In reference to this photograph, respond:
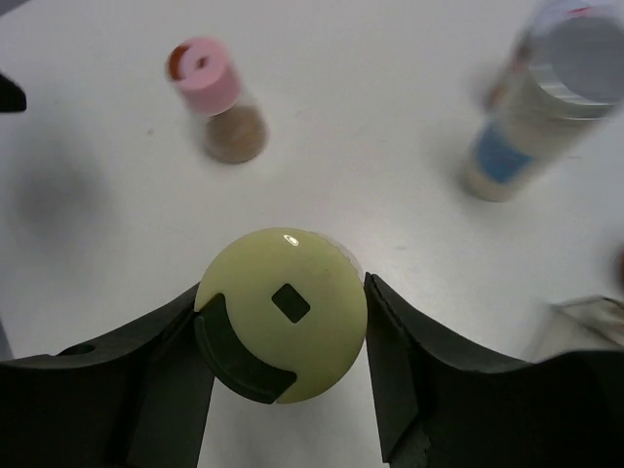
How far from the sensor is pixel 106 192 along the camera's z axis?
378 mm

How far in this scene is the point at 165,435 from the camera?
8.5 centimetres

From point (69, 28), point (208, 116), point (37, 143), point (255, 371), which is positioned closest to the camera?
point (255, 371)

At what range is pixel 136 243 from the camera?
1.185 feet

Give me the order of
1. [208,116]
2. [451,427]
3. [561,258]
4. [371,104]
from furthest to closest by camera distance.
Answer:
1. [371,104]
2. [561,258]
3. [208,116]
4. [451,427]

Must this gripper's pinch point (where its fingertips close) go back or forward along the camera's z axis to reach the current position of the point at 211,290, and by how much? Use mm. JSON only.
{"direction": "back", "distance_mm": 47}

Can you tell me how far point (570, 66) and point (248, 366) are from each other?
222mm

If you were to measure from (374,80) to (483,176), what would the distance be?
14.5cm

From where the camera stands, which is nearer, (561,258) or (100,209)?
(561,258)

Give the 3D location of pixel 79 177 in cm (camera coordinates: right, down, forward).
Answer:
(-23.7, -6.3, 38.5)

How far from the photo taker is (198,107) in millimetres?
286

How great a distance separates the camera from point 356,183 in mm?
353

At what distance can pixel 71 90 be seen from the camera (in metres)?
0.413

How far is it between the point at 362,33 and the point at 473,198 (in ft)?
0.676

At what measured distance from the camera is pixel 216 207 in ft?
1.186

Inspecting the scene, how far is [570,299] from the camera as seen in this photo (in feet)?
1.020

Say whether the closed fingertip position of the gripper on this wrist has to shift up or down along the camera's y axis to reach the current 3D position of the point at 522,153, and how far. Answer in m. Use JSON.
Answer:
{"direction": "up", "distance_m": 0.076}

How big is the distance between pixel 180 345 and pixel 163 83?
38.4 cm

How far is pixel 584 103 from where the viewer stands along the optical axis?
7.92 inches

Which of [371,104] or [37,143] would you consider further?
[37,143]

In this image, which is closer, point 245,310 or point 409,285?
point 245,310

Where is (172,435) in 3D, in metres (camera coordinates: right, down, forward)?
(-0.033, 0.046, 0.089)

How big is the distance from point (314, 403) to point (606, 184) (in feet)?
1.031

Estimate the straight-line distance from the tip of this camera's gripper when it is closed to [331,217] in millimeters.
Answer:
203

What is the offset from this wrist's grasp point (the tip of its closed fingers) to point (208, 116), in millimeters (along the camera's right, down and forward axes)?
(-75, -113, 149)

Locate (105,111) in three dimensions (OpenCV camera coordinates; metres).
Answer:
(-0.219, -0.136, 0.401)

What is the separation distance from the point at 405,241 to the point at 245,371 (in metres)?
0.259
